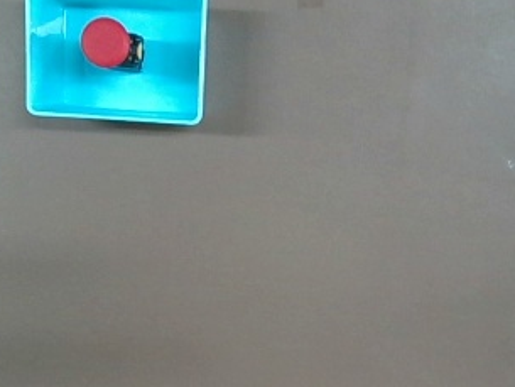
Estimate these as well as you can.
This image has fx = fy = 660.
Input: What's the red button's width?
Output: Roughly 38 mm.
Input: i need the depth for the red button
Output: It's 521 mm away.
